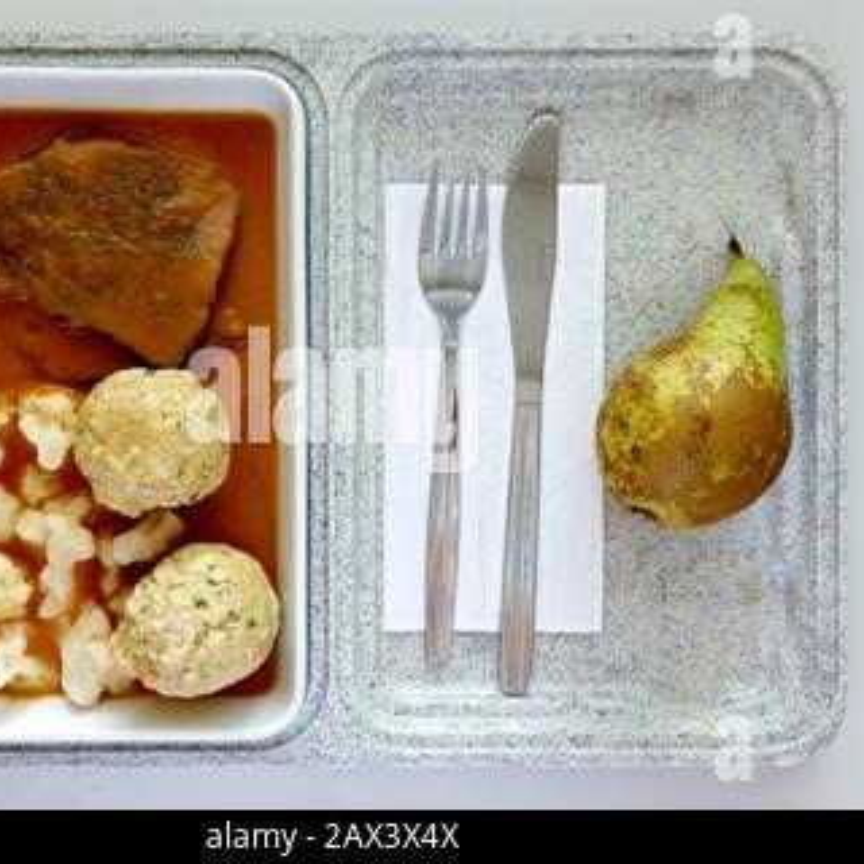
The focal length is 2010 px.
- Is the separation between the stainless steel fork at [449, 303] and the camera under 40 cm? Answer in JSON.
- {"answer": false}
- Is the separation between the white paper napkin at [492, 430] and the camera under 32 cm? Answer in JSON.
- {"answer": false}
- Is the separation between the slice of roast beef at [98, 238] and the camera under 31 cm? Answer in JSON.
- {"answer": false}
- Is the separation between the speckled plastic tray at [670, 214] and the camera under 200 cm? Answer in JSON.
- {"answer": true}
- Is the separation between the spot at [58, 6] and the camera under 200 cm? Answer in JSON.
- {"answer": true}
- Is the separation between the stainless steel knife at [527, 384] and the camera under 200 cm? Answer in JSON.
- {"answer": true}
